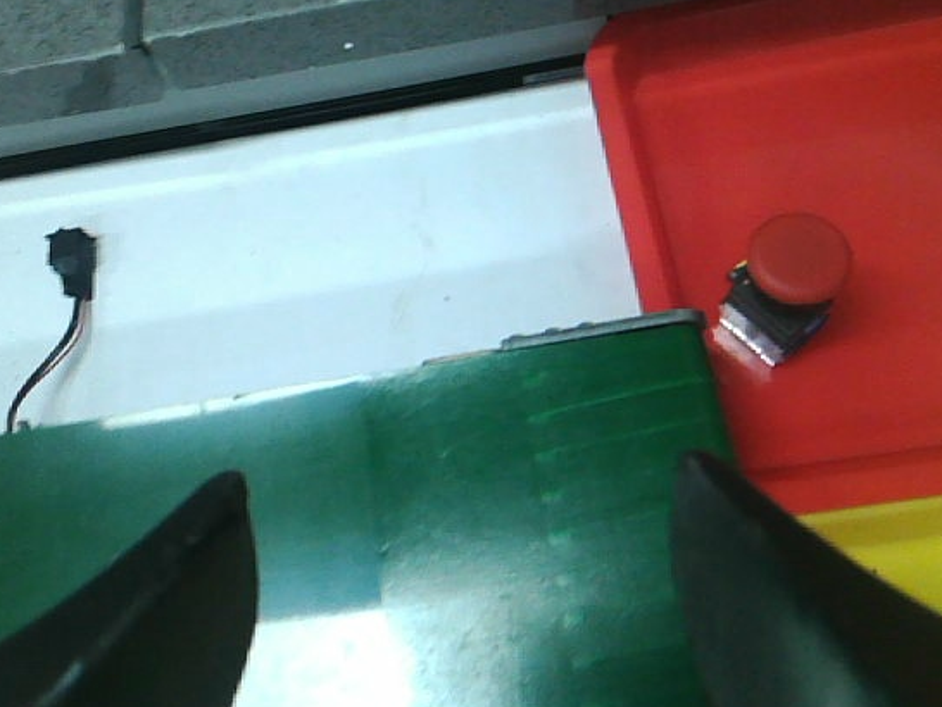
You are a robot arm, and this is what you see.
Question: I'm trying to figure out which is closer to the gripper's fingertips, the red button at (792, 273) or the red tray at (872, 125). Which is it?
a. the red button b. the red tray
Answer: a

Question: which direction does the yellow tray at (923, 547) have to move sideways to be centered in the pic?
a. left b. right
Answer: a

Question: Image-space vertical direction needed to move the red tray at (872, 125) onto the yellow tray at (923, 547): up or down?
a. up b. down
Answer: b

